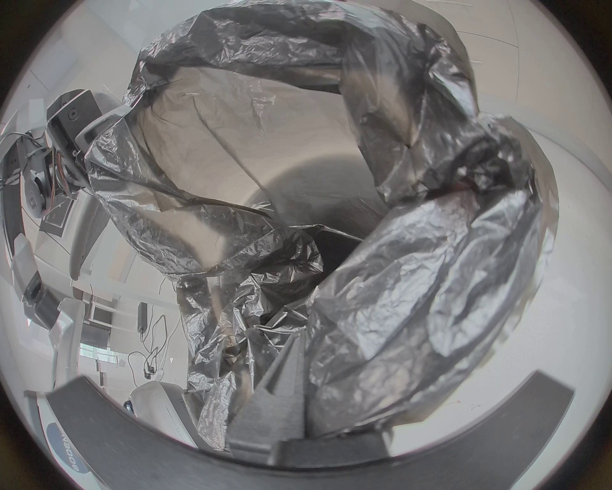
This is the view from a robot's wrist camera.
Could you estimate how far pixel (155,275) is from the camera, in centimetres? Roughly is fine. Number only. 83
